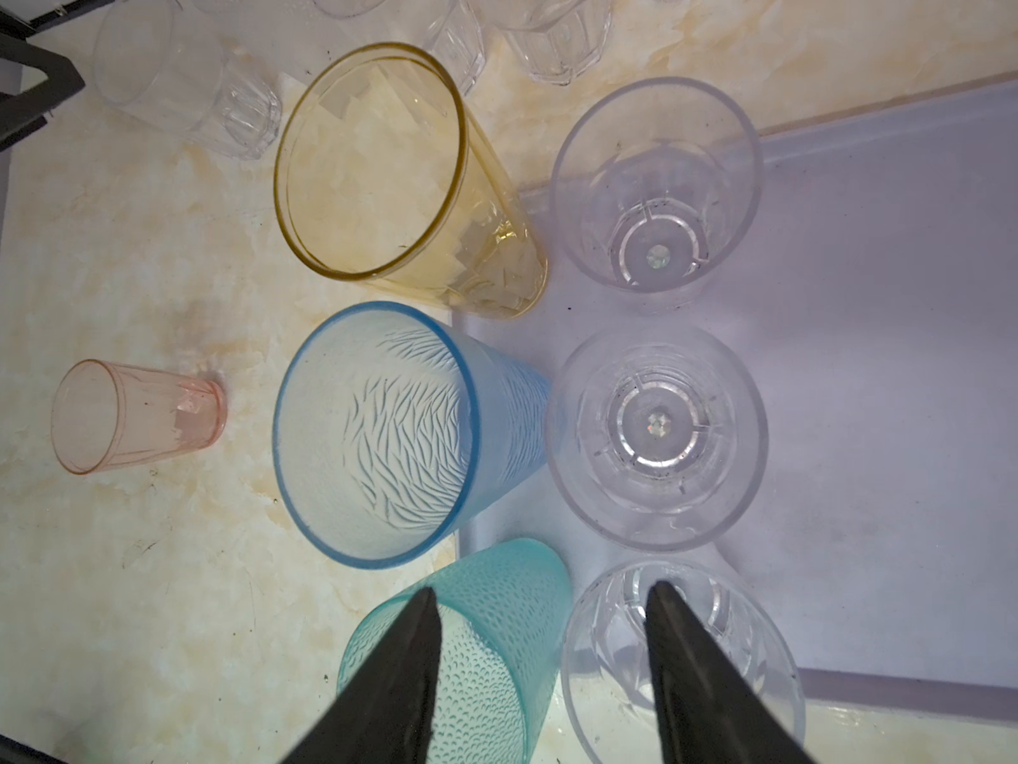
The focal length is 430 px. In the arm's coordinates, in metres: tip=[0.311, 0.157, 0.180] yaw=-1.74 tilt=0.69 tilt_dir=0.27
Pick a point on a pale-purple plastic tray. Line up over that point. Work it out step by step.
Pale-purple plastic tray: at (938, 295)
Going straight down, the gripper lands at: (630, 497)
Gap right in the image ≈ 0.156 m
Gap up in the image ≈ 0.099 m
Image right, in the arm's axes = (cos(yaw), sin(yaw)) = (cos(-1.74), sin(-1.74)) = (-0.168, -0.986)
Image up, in the arm's axes = (-sin(yaw), cos(yaw)) = (0.986, -0.168)
Move = gap right × image right + gap up × image up = 0.156 × (-0.168, -0.986) + 0.099 × (0.986, -0.168) = (0.071, -0.170) m
New position = tip + move = (0.311, 0.157) + (0.071, -0.170) = (0.382, -0.013) m
Distance to move = √(0.071² + (-0.170)²) = 0.184 m
Lined up before the move (within 0.02 m)? 0.184 ≥ 0.02, so no
